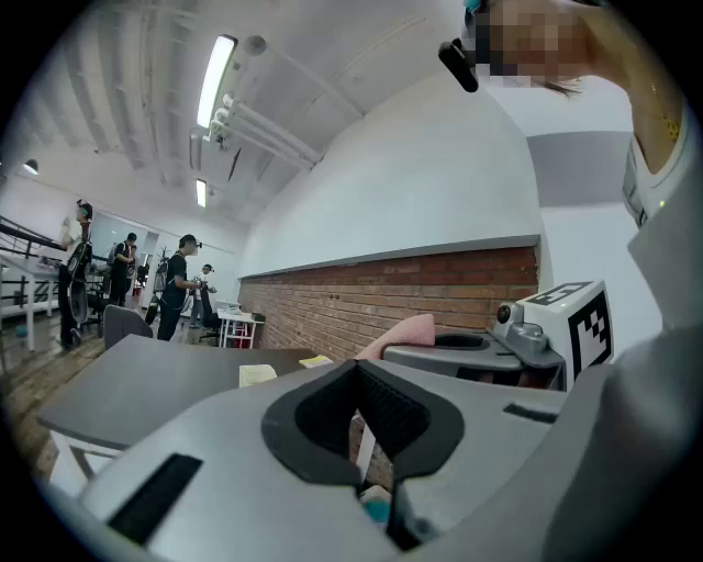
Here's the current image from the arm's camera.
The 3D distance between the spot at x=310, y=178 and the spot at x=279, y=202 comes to 116.6 cm.
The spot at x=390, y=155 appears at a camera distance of 93.2 cm.
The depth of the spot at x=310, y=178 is 191.3 cm.
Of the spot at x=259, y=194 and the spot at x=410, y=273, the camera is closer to the spot at x=410, y=273.
